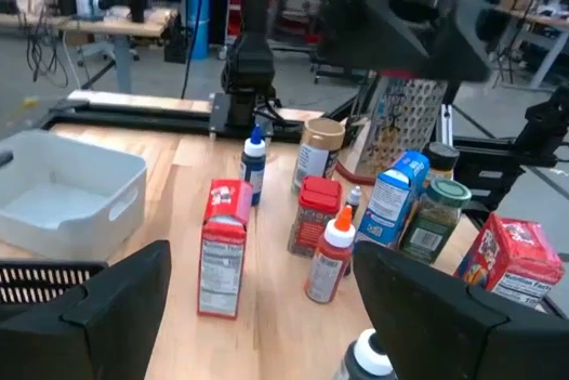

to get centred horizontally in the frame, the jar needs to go left.
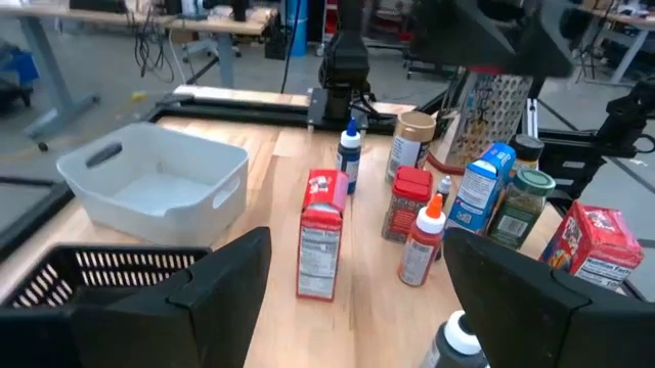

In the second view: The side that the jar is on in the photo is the right.
